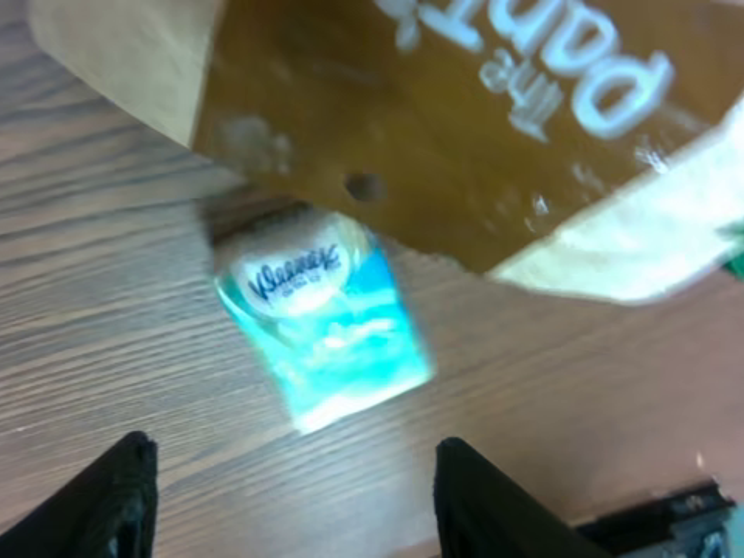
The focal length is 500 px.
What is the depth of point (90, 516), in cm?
6.8
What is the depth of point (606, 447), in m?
0.31
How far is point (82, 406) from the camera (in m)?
0.20
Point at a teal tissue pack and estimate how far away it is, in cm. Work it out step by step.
Position in the image: (307, 292)
Edge pixels: (251, 341), (393, 280)
Size in pixels = √((393 - 251)² + (341 - 280)²) = 155 px
Actual size ≈ 5.1 cm
Distance from the camera = focal length · actual size / size in pixels = 500 · 5.1 / 155 = 16.5 cm
